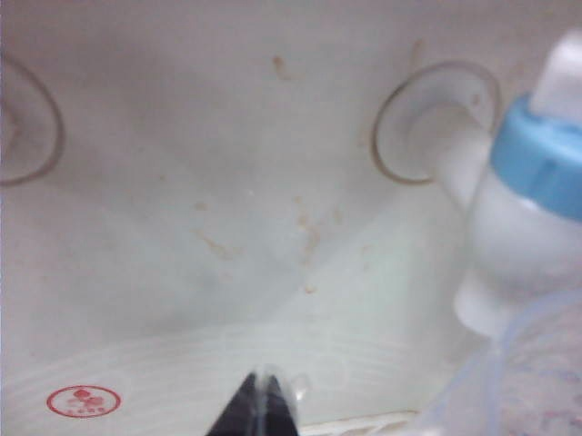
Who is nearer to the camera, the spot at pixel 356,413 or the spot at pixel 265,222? The spot at pixel 265,222.
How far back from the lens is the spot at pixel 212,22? 8.0 centimeters.
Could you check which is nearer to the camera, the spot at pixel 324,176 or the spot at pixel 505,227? The spot at pixel 505,227.
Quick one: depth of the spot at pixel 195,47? 8.2 centimeters.
